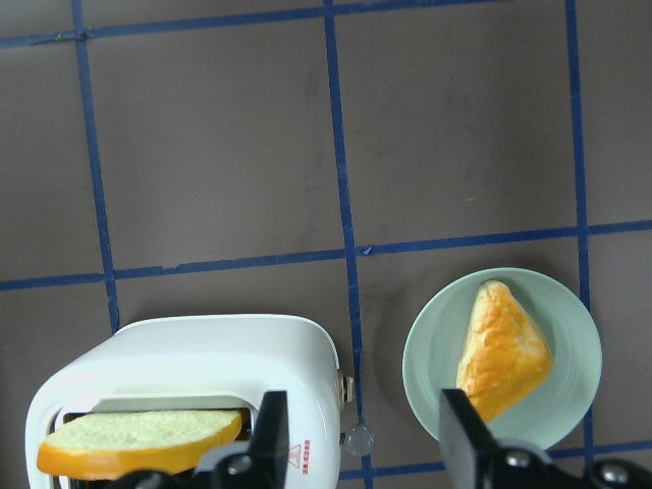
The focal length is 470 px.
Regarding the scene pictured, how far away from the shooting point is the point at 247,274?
18.97 inches

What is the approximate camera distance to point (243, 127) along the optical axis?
0.467 m

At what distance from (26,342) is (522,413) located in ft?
1.705

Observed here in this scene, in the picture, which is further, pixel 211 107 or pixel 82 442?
pixel 211 107

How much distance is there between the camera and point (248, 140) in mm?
468

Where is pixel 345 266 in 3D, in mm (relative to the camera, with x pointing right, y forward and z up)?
(14, 482, -26)

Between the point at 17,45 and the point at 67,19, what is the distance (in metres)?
0.055

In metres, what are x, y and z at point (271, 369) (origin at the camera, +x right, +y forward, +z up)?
(-0.043, 0.337, -0.092)

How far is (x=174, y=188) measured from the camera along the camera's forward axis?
47.3 cm

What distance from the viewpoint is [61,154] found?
0.467 metres

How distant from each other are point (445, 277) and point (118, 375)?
0.313m

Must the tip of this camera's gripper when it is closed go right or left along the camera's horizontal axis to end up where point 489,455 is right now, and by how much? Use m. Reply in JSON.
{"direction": "right", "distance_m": 0.027}

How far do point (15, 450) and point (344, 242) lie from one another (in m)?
0.417

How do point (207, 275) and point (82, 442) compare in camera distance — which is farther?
point (207, 275)

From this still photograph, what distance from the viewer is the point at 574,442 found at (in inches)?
19.73

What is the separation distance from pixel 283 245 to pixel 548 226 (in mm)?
271

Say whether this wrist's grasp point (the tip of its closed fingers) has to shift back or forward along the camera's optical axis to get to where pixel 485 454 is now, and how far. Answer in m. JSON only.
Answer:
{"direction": "back", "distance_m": 0.045}

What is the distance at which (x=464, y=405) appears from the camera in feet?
0.458

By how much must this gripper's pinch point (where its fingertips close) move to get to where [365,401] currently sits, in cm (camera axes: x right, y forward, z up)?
(2.4, 33.6, -10.9)

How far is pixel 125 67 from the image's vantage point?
1.510 feet

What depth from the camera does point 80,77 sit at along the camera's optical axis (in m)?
0.461

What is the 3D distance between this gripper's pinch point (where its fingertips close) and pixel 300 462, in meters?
0.196

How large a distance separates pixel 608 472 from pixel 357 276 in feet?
1.259

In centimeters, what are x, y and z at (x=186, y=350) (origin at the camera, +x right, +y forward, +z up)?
(-11.3, 36.6, -8.5)
